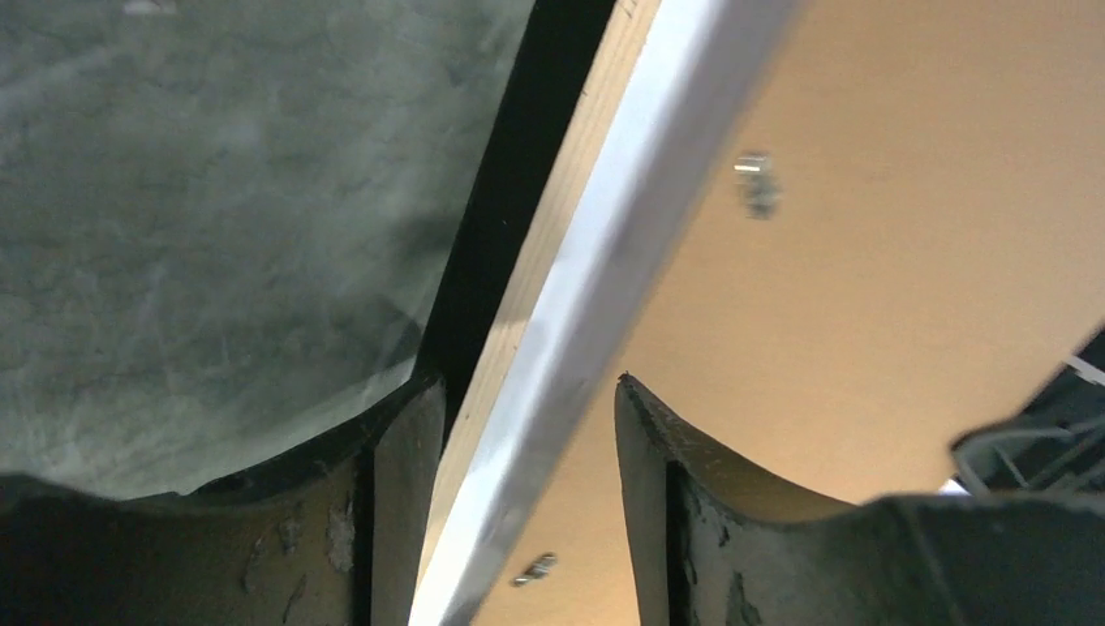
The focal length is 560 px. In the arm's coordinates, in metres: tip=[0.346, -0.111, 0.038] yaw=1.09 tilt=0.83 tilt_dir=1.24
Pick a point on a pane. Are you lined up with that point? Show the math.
Pane: pixel (243, 137)
Going straight down, the gripper lands at: (481, 346)
Error right in the picture ≈ -0.037 m
Error up in the picture ≈ 0.073 m
Picture right, in the arm's axes = (cos(yaw), sin(yaw)) = (cos(1.09), sin(1.09)) = (0.462, 0.887)
Picture up, in the arm's axes = (-sin(yaw), cos(yaw)) = (-0.887, 0.462)
Move = error right × picture right + error up × picture up = -0.037 × (0.462, 0.887) + 0.073 × (-0.887, 0.462) = (-0.082, 0.001) m
Goal = tip + move = (0.346, -0.111) + (-0.082, 0.001) = (0.264, -0.110) m
Length of the move = √((-0.082)² + 0.001²) = 0.082 m
Lined up (within 0.02 m)? 0.082 ≥ 0.02, so no
